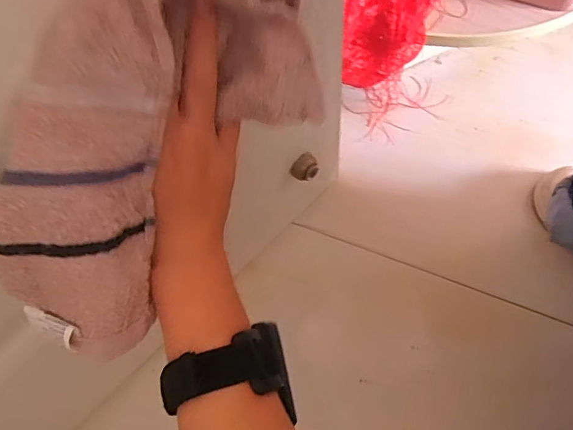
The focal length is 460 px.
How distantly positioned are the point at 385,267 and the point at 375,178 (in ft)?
0.404

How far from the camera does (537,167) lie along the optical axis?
601 mm

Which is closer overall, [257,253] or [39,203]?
[39,203]

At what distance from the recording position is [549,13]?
538mm

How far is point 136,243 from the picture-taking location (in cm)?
25.4

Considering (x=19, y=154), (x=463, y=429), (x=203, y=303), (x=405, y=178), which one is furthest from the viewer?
(x=405, y=178)

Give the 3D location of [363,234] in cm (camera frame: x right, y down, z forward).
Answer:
(10.1, 2.5, 58.7)

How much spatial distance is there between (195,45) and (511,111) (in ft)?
1.785

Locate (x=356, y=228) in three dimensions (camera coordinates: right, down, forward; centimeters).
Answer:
(9.1, 1.8, 58.9)

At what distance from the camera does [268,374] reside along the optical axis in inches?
11.76

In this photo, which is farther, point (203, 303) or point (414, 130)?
point (414, 130)

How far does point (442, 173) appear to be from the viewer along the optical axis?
622 millimetres

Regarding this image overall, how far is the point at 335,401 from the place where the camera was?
56.2 centimetres

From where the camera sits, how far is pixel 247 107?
26.3 cm

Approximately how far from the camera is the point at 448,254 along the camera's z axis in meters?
0.581

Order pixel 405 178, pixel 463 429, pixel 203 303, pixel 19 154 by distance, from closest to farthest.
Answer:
pixel 19 154 → pixel 203 303 → pixel 463 429 → pixel 405 178

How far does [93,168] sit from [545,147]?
599 millimetres

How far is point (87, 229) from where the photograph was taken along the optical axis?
224mm

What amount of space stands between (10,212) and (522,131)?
62.2cm

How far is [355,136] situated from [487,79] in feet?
0.716

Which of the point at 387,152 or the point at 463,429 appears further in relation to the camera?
the point at 387,152

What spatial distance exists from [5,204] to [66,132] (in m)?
0.041

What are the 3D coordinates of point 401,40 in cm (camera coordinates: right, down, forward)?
(14.0, -21.0, 55.4)
